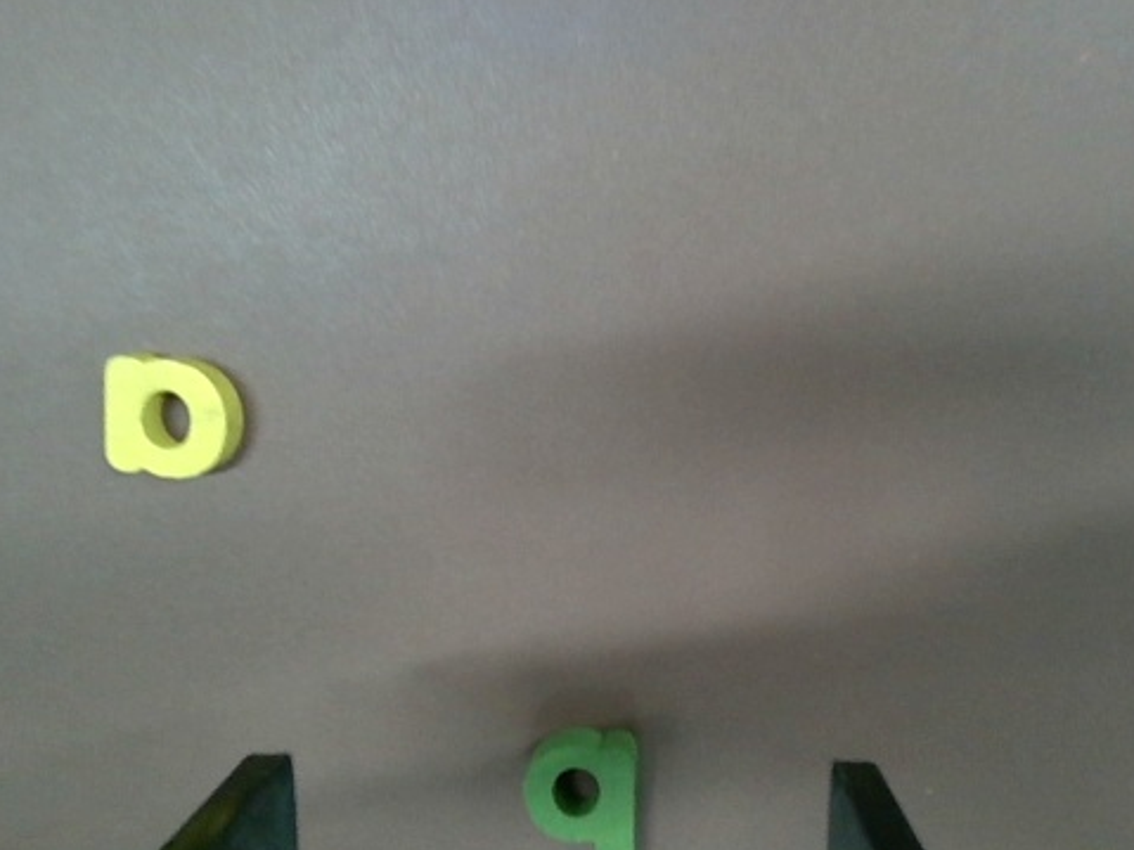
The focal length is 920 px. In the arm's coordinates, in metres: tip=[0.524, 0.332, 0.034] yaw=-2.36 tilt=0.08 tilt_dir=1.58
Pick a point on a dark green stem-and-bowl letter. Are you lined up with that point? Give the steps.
Dark green stem-and-bowl letter: pixel (583, 787)
Where the gripper would land: (588, 694)
Gap right in the image ≈ -0.001 m
Gap up in the image ≈ -0.023 m
Image right, in the arm's axes = (cos(yaw), sin(yaw)) = (cos(-2.36), sin(-2.36)) = (-0.710, -0.704)
Image up, in the arm's axes = (-sin(yaw), cos(yaw)) = (0.704, -0.710)
Move = gap right × image right + gap up × image up = -0.001 × (-0.710, -0.704) + (-0.023) × (0.704, -0.710) = (-0.015, 0.017) m
New position = tip + move = (0.524, 0.332) + (-0.015, 0.017) = (0.509, 0.349) m
Length of the move = √((-0.015)² + 0.017²) = 0.023 m
Lined up (within 0.02 m)? 0.023 ≥ 0.02, so no
